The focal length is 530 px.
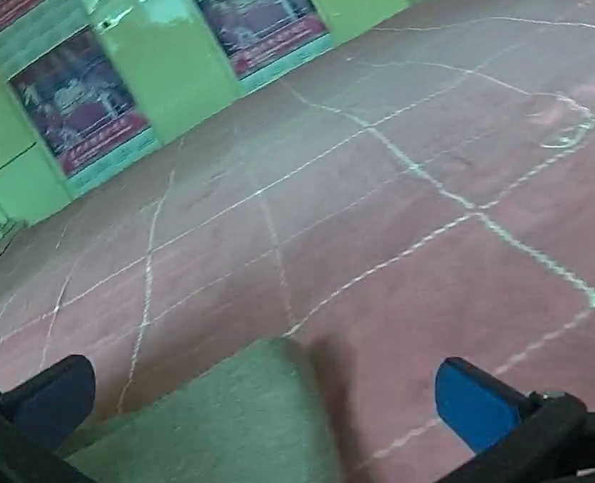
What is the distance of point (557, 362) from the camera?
0.218 meters

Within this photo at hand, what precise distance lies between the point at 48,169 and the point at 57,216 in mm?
649

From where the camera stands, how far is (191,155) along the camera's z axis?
1080 mm

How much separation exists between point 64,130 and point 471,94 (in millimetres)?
1710

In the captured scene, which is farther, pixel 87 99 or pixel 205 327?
pixel 87 99

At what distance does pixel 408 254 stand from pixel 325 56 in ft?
3.572

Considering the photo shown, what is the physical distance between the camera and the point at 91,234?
0.927 m

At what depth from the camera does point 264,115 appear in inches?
41.07

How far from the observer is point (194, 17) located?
183.7 centimetres

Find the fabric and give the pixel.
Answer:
(236, 428)

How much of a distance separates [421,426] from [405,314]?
9.0cm

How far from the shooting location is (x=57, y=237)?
109.6cm

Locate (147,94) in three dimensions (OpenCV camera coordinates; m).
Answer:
(-0.556, -0.550, 1.899)

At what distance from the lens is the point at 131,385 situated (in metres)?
0.414

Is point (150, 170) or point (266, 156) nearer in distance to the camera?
point (266, 156)

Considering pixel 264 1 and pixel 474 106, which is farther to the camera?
pixel 264 1

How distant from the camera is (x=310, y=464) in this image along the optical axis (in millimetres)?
231

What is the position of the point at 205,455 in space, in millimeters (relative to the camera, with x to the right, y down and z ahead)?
(-48, 113, 265)
